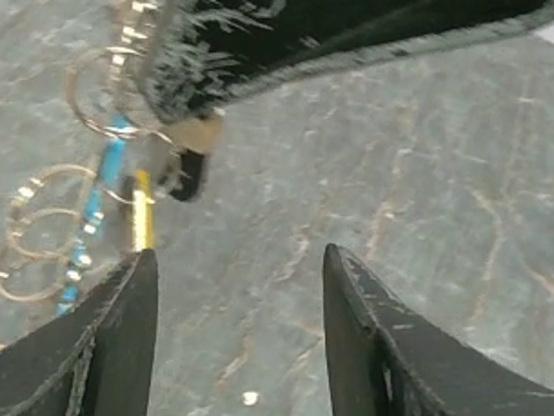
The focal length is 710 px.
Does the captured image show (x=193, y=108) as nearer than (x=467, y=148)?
Yes

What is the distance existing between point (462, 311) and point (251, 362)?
0.131m

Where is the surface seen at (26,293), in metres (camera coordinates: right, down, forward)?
(-0.123, 0.042, 0.345)

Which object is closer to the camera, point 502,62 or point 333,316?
point 333,316

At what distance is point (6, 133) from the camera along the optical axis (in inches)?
16.08

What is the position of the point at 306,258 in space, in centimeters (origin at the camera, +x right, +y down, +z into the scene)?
(1.6, 2.8, 40.5)

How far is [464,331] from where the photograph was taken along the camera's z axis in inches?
15.79

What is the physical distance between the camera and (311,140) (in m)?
0.471

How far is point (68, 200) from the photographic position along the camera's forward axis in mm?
389

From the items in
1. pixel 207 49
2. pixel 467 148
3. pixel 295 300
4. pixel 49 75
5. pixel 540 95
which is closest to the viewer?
pixel 207 49

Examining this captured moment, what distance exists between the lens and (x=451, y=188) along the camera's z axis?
476mm

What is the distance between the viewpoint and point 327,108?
0.498 meters

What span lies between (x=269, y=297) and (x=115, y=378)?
280 millimetres

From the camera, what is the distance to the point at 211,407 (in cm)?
33.3

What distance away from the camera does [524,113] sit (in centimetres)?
55.6

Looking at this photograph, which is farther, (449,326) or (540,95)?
(540,95)

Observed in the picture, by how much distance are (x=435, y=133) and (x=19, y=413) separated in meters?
0.469

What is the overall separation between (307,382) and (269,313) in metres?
0.041

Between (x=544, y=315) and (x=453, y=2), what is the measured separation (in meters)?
0.336

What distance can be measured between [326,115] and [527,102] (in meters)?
0.181

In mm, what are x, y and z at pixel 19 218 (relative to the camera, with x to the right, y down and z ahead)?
(-136, 6, 371)

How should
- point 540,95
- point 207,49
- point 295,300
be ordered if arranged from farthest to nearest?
point 540,95, point 295,300, point 207,49

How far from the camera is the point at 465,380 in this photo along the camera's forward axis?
86 mm
